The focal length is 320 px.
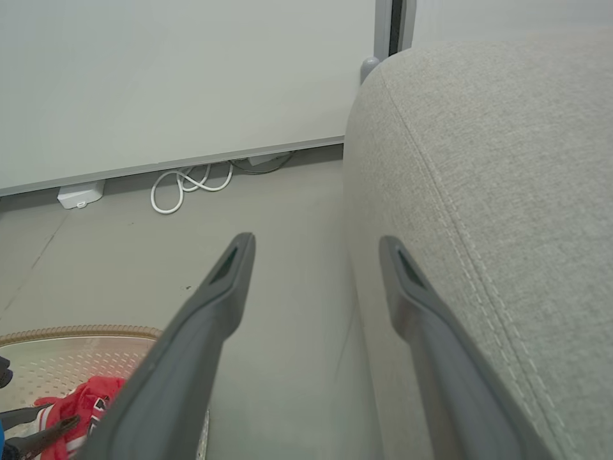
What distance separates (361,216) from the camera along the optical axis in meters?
0.289

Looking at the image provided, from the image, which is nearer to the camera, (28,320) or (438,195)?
(438,195)

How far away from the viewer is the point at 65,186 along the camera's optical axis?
76.2 centimetres

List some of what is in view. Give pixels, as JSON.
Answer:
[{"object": "coiled white cable", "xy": [187, 189]}]

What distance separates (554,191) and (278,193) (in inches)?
23.63

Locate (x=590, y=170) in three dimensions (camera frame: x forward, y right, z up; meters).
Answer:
(0.149, 0.145, 0.030)

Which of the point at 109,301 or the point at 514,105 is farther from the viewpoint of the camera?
the point at 109,301

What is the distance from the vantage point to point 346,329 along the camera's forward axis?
47.9cm

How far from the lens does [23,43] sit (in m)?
0.512

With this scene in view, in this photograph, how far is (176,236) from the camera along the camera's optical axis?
657mm

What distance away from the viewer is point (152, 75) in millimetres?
573

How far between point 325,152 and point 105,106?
48.1 centimetres

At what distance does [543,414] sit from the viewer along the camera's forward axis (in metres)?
0.105

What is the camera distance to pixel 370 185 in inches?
10.59

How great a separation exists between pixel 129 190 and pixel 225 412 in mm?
598

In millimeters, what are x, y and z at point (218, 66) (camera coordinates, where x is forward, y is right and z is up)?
(571, -163, 301)

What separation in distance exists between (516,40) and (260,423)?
0.521 m

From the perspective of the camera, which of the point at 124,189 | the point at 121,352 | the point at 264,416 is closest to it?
the point at 121,352
